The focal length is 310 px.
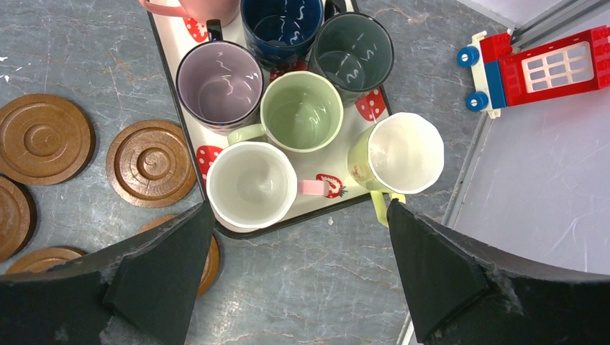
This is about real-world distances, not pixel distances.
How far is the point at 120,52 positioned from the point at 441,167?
409mm

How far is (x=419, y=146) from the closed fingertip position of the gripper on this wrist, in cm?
24.8

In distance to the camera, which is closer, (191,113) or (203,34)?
(191,113)

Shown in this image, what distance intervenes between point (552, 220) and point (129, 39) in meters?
0.537

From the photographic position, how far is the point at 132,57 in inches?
15.52

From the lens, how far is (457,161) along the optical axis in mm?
445

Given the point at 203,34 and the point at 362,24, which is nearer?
the point at 362,24

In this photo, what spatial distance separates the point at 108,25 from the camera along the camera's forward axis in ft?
1.288

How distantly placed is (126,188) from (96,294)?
1.165 feet

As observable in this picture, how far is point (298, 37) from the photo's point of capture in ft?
1.332

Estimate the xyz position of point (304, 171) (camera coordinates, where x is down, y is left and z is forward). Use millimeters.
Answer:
(-3, -2, 414)

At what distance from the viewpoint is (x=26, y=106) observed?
1.197 ft

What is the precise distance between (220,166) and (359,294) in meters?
0.258

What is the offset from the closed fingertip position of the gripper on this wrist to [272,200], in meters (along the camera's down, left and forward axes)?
(0.013, 0.033, 0.192)

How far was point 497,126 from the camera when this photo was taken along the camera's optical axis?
18.00 inches

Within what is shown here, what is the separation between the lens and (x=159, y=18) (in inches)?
15.62

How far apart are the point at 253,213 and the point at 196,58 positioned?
17.4 cm

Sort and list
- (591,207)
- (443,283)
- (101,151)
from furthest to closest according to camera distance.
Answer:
1. (101,151)
2. (591,207)
3. (443,283)

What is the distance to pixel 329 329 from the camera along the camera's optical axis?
0.407 metres

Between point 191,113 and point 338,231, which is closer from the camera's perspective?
point 191,113

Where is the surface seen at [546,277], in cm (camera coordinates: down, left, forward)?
(2.0, -4.7, 6.0)

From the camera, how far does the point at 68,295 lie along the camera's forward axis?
5.8 centimetres

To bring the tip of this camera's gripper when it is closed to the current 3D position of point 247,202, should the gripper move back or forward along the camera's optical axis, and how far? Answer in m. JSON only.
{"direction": "forward", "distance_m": 0.185}

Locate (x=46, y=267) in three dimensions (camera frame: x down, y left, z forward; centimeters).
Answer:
(10.9, 30.0, 35.9)

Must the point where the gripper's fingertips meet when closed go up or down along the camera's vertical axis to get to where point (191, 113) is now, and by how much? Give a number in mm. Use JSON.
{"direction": "up", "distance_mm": 78}

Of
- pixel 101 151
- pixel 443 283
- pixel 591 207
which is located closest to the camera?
pixel 443 283

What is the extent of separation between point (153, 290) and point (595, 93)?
1.506ft
